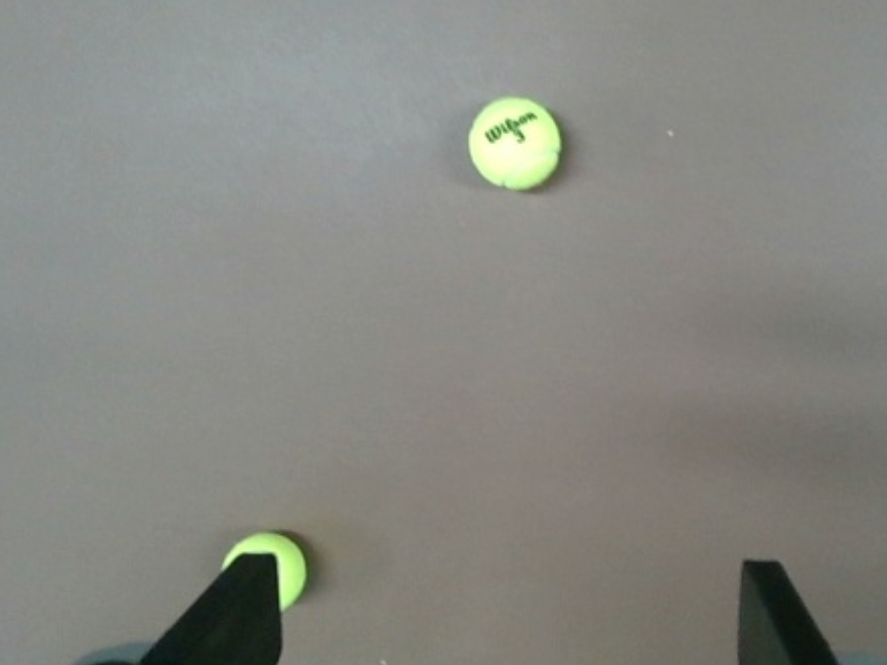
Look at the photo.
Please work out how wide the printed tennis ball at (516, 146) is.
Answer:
About 0.068 m.
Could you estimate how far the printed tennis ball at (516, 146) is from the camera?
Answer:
About 0.580 m.
